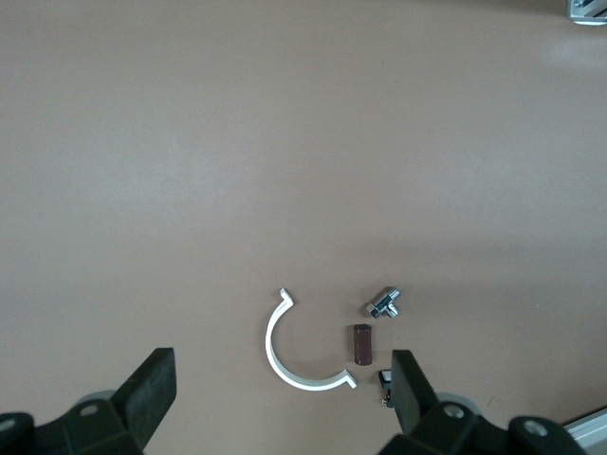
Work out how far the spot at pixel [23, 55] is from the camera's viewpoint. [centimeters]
56.8 centimeters
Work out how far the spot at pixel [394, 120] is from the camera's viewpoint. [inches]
23.5 inches
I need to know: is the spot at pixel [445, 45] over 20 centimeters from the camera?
yes
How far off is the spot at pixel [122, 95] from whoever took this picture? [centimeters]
57.8 centimeters
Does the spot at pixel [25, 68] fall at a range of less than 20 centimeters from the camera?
no
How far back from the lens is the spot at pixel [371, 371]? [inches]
24.5 inches
